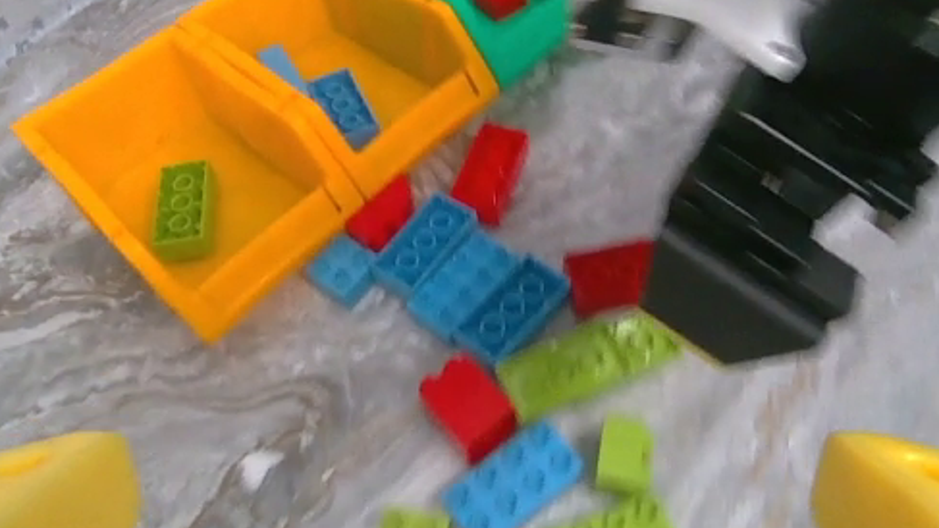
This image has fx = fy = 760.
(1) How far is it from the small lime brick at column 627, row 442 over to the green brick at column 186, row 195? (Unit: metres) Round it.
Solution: ~0.30 m
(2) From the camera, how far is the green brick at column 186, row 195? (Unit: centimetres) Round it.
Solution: Around 47 cm.
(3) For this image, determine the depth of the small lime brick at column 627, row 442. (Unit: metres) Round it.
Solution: Maybe 0.35 m.
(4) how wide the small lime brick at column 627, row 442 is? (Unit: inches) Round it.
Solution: Looks like 1 in.
